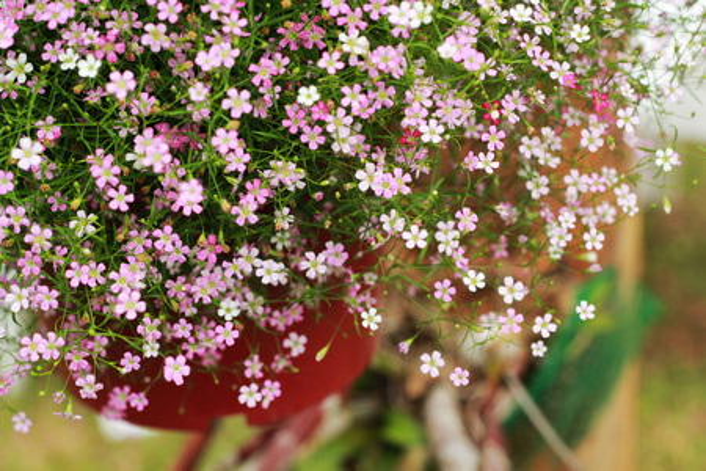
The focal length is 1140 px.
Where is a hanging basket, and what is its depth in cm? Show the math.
Location: (228, 380)
Edge pixels: (83, 402), (375, 336)
Apparent size = sqrt((375 - 83)^2 + (402 - 336)^2) = 299 px
Real size: about 15.5 cm
Distance from the camera = focal length * real size / apparent size = 1140 * 15.5 / 299 = 59.1 cm
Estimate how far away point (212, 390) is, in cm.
58.5
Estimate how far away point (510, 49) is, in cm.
51.2
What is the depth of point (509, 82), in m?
0.509
